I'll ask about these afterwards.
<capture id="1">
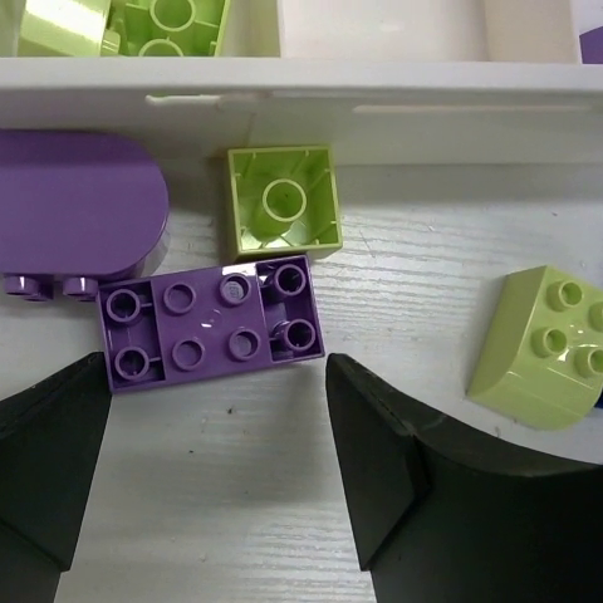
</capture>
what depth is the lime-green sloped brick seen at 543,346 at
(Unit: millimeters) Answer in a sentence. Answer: In this image, the depth of the lime-green sloped brick seen at 543,346 is roughly 151mm.
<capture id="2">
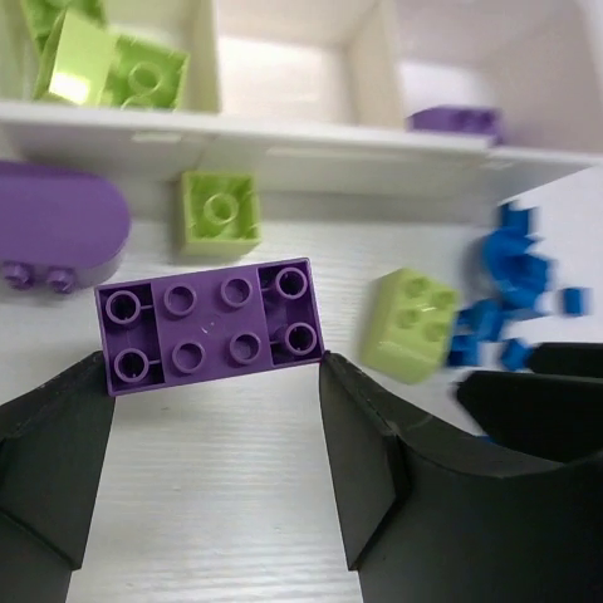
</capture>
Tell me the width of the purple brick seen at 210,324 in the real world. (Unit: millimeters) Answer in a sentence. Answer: The real-world width of the purple brick seen at 210,324 is close to 31mm.
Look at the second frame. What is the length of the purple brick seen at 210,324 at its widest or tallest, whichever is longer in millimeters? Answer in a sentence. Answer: The real-world length of the purple brick seen at 210,324 comes to approximately 62mm.
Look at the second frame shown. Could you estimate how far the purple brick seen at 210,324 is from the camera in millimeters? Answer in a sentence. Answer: In camera coordinates, the purple brick seen at 210,324 has a depth of 140mm.
